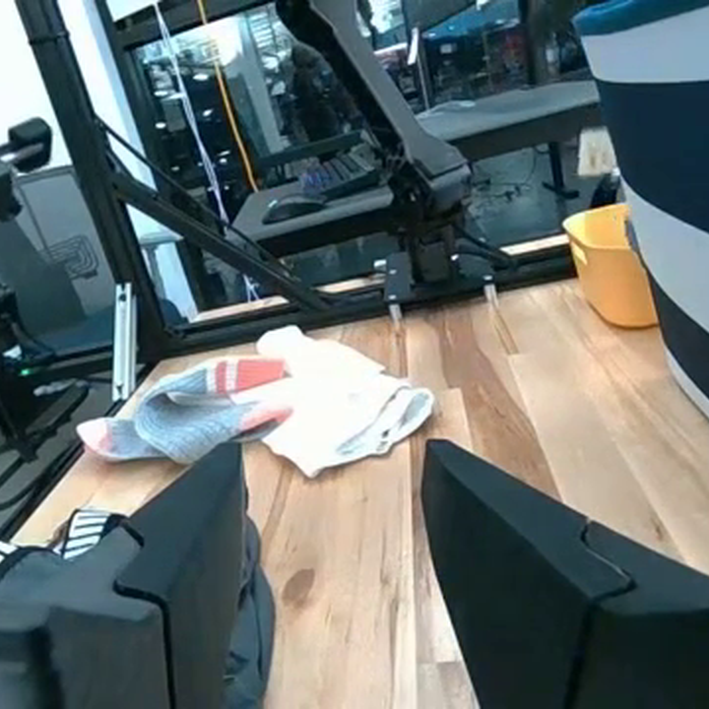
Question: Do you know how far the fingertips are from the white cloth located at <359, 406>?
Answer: 402 millimeters

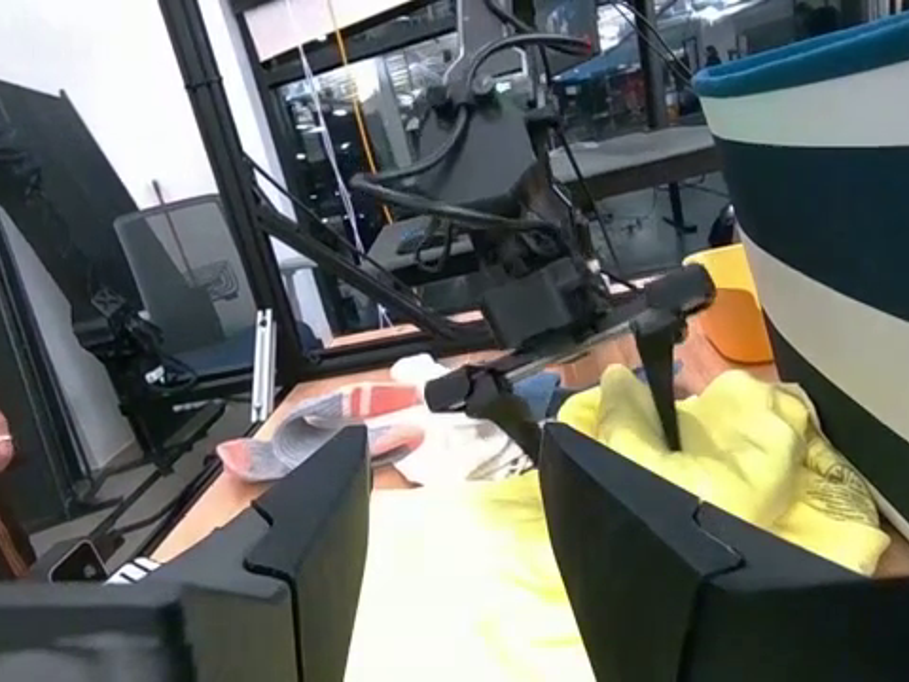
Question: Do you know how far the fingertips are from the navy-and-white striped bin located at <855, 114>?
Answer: 182 millimeters

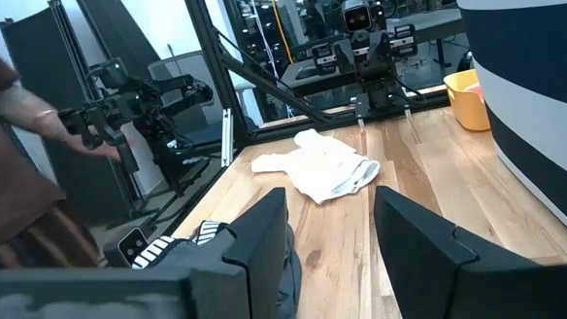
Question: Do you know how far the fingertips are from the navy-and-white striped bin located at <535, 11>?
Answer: 191 millimeters

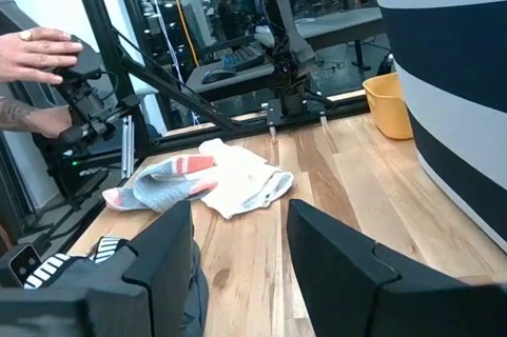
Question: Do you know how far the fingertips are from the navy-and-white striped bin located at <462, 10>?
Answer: 192 millimeters

